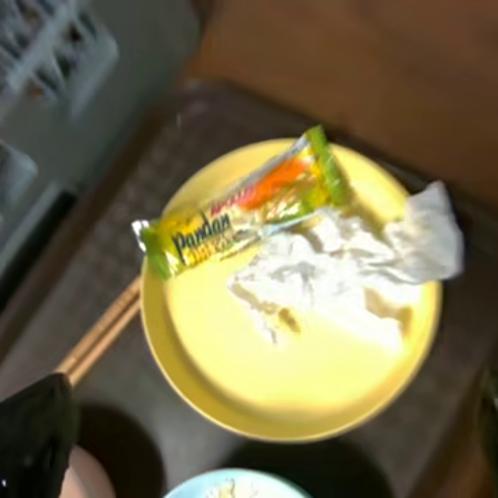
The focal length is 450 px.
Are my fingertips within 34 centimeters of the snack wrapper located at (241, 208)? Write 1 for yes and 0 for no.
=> 1
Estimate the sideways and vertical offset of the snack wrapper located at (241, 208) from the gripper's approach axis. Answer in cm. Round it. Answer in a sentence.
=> The alignment correction needed for the snack wrapper located at (241, 208) in gripper coordinates is 2 centimeters to the left and 3 centimeters down.
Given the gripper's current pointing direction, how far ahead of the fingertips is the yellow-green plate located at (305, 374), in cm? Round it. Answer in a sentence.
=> The yellow-green plate located at (305, 374) lies ahead of the gripper tips, along the gripper axis, by 15 centimeters.
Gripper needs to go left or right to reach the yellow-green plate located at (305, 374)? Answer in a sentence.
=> Relative to my fingers, the yellow-green plate located at (305, 374) is on my right.
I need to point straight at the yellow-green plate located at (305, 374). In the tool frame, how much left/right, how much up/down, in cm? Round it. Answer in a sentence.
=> The in-plane displacement from the gripper axis to the yellow-green plate located at (305, 374) amounts to 2 centimeters to the right and 11 centimeters down.
